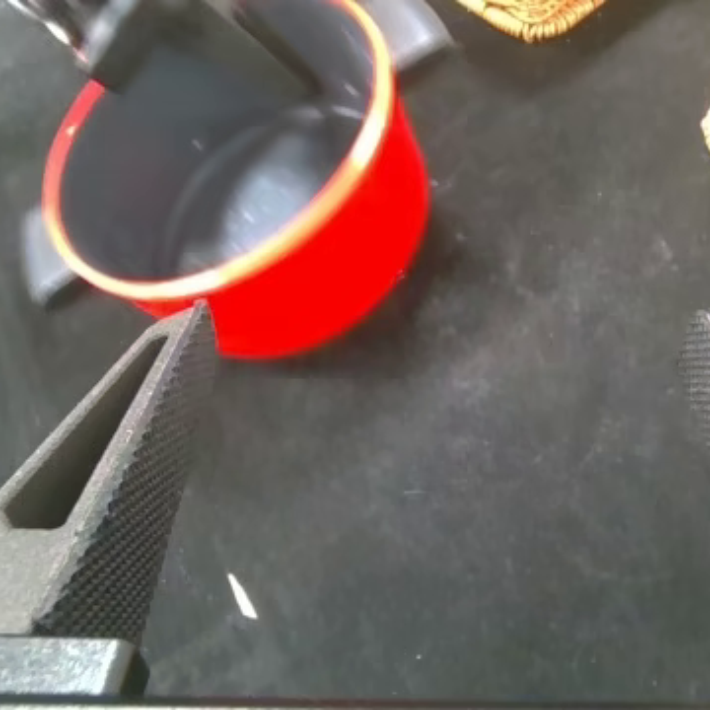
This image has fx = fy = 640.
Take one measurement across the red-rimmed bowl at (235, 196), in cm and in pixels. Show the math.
Physical size ≈ 14.1 cm
Opposite edges: (173, 52), (322, 341)
Apparent size = √((322 − 173)² + (341 − 52)²) = 325 px
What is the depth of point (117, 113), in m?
0.276
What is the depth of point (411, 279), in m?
0.293
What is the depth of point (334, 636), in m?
0.236
